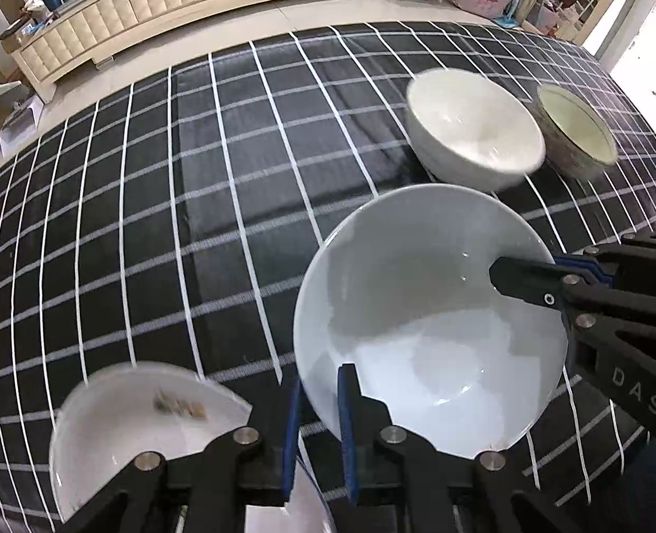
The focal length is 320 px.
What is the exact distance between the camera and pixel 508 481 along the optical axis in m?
0.054

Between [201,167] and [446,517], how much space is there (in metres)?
0.271

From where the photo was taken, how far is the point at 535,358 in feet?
0.436

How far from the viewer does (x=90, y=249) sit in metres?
0.218

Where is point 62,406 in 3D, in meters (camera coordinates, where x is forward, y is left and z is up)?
(0.171, 0.210, -0.107)

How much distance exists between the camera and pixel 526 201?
0.797ft

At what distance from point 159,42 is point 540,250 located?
5.104ft

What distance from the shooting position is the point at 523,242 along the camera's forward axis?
0.130 meters

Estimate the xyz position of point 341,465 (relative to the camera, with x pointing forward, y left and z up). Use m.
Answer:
(0.171, -0.009, -0.122)

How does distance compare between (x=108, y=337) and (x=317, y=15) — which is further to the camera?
(x=317, y=15)

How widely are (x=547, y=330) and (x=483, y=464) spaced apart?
102 millimetres

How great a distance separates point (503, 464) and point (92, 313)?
26.6 centimetres

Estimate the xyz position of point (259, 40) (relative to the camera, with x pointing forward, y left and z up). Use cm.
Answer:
(31.7, 8.0, 27.8)

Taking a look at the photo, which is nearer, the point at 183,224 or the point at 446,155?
the point at 446,155

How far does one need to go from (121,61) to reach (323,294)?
1.538 m

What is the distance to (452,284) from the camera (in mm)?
158

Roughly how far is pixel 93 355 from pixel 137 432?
0.241 ft

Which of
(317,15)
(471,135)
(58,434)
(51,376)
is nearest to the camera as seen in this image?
(58,434)

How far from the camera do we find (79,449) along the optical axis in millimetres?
138

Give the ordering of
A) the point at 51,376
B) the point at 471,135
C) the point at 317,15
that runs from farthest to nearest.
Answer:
1. the point at 317,15
2. the point at 471,135
3. the point at 51,376

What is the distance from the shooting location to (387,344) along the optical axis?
0.505ft

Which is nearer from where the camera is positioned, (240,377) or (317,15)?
(240,377)

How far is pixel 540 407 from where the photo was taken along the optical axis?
118mm
